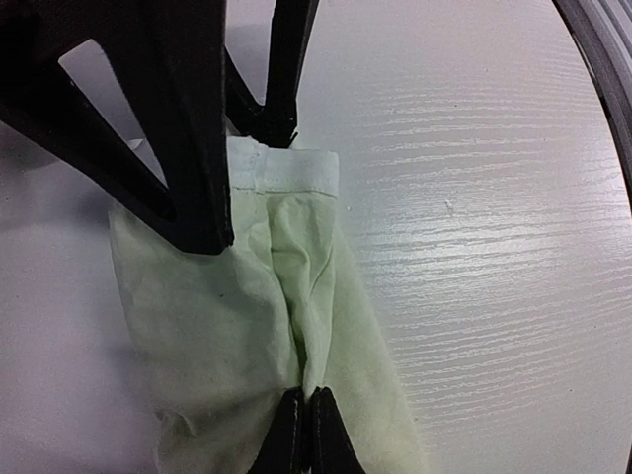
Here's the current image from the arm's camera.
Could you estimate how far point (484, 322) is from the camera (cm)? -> 11.4 centimetres
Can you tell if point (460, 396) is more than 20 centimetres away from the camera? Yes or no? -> No
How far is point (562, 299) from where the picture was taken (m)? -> 0.113 metres
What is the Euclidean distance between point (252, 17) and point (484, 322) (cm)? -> 17.6 centimetres
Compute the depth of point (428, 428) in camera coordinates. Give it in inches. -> 4.3 inches
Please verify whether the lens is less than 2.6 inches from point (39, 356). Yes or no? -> No
